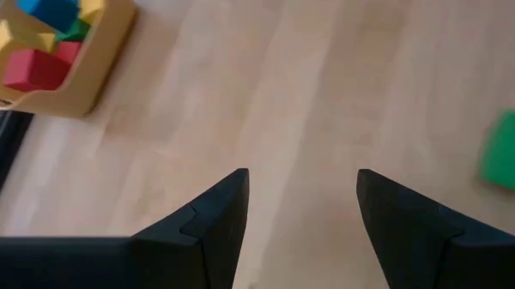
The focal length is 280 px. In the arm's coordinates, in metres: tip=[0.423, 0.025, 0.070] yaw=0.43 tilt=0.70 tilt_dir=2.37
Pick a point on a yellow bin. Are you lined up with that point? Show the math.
Yellow bin: pixel (59, 39)
Going straight down, the gripper lands at: (327, 199)
Gap right in the image ~ -0.236 m
Gap up in the image ~ 0.151 m
Image right, in the arm's axes = (cos(yaw), sin(yaw)) = (cos(0.43), sin(0.43)) = (0.909, 0.417)
Image up, in the arm's axes = (-sin(yaw), cos(yaw)) = (-0.417, 0.909)
Move = gap right * image right + gap up * image up = -0.236 * (0.909, 0.417) + 0.151 * (-0.417, 0.909) = (-0.277, 0.039) m
Target = tip + move = (0.423, 0.025) + (-0.277, 0.039) = (0.146, 0.064) m
Length of the move = sqrt((-0.277)**2 + 0.039**2) = 0.280 m
Lined up (within 0.02 m)? 0.280 >= 0.02, so no
